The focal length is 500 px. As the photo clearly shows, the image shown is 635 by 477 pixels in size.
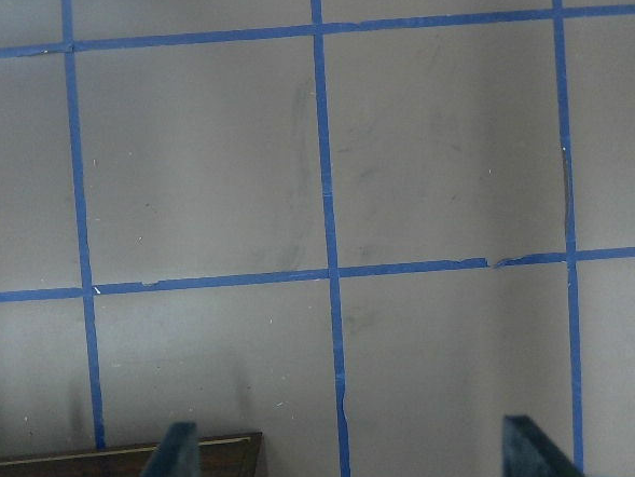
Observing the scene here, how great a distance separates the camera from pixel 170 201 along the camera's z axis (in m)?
0.49

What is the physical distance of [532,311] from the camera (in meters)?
0.50

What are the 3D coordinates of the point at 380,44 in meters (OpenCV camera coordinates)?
(0.061, -0.189, 0.493)

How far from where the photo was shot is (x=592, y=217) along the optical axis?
0.50m

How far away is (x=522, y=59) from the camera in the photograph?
0.50 metres

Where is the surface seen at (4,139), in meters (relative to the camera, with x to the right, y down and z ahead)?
(-0.305, -0.096, 0.483)

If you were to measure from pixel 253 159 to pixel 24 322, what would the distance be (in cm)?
27.8

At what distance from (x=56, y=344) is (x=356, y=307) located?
0.980 ft

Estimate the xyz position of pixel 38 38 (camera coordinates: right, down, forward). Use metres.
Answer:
(-0.270, -0.194, 0.482)

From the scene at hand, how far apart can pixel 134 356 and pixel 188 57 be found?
0.977 feet

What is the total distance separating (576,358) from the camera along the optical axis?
506 mm

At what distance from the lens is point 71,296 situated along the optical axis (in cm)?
48.8

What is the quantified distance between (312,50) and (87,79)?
22.0 centimetres

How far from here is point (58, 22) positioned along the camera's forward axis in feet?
1.58

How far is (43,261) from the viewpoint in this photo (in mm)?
486

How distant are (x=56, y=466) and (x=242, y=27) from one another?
0.46 meters

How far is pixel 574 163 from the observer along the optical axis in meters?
0.50

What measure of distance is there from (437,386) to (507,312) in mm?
102
